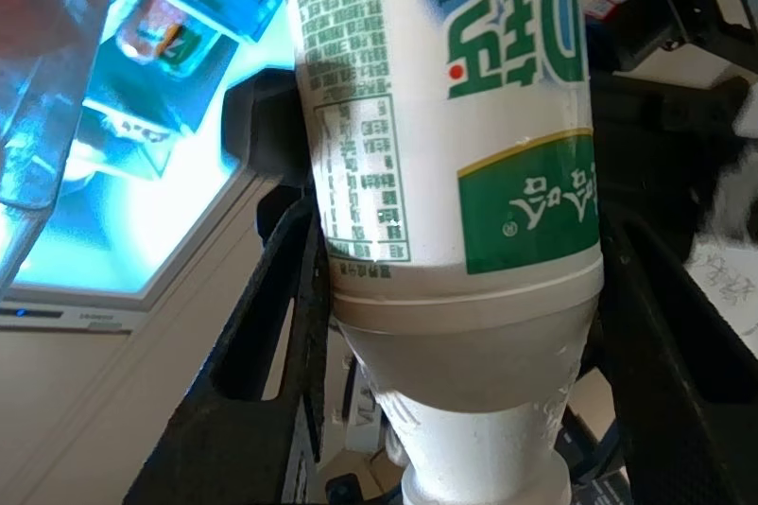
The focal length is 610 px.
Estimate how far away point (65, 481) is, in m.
1.286
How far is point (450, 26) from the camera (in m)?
0.081
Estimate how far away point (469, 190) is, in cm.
8.5
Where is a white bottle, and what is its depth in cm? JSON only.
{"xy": [456, 177], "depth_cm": 8.5}
